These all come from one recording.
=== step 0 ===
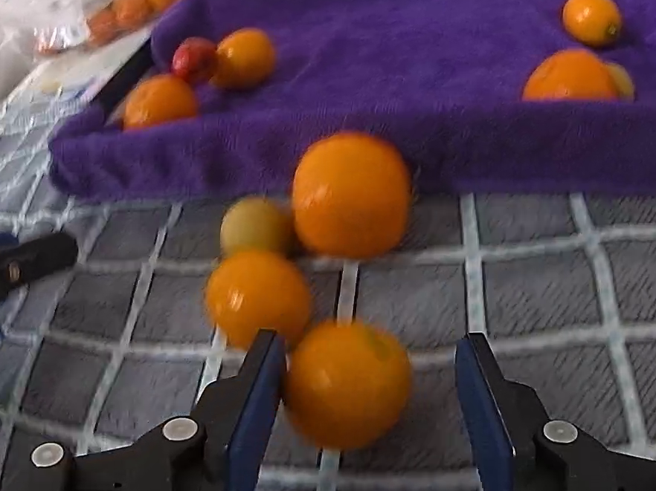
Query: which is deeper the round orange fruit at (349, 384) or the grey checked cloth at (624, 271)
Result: grey checked cloth
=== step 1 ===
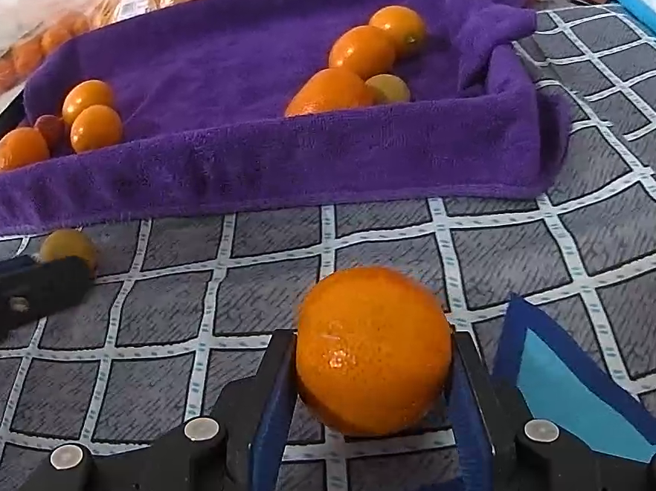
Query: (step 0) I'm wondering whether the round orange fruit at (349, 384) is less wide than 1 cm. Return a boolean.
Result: False
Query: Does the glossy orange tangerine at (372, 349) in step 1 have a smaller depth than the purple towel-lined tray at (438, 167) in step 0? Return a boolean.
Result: True
